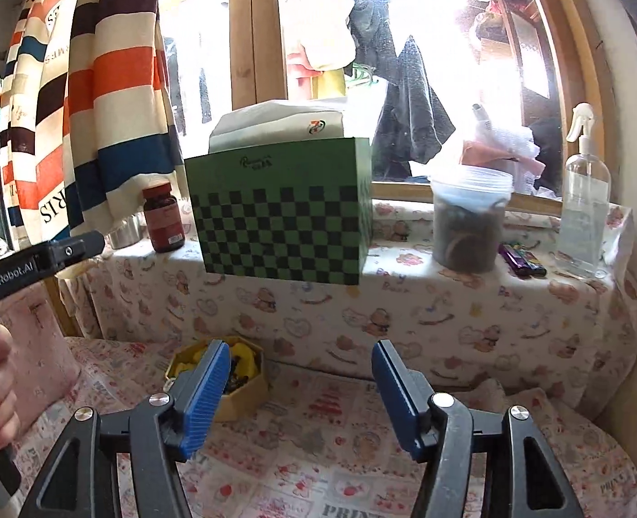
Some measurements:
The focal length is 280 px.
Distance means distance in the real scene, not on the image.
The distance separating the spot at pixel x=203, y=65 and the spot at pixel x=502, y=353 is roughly 1566 millimeters.
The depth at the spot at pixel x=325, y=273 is 262 millimeters.
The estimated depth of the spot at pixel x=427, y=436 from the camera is 63 millimeters.
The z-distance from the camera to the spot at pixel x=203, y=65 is 1066 millimeters.
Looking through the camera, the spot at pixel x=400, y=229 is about 361 millimeters away.
